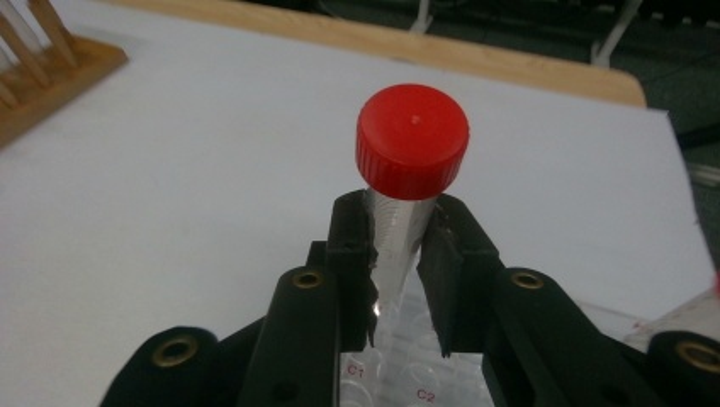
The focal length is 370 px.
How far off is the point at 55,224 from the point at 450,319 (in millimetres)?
279

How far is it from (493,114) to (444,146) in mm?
288

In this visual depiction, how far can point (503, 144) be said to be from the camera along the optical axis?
299 millimetres

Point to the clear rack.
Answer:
[416,385]

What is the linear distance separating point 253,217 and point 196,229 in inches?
1.50

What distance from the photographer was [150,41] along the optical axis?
38.9cm

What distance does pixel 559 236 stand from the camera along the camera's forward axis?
24.5 centimetres

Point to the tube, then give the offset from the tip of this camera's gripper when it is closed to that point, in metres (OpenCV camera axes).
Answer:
[413,141], offset (0.000, -0.017, -0.051)

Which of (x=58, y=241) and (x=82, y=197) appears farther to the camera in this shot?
(x=82, y=197)

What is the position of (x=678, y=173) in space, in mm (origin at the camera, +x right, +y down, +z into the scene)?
(244, -22, 280)

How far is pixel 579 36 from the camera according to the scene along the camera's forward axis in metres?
1.61

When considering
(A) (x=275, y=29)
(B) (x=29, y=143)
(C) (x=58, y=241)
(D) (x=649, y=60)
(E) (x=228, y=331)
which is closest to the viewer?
(E) (x=228, y=331)

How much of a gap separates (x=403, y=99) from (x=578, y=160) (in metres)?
0.28

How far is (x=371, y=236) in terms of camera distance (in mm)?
87

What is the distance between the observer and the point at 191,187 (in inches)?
10.54

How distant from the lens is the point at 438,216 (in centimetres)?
8.8

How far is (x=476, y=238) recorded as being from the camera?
7.9 cm

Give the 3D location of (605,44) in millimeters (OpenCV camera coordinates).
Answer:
(940, -605, 1399)

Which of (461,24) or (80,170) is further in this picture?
(461,24)
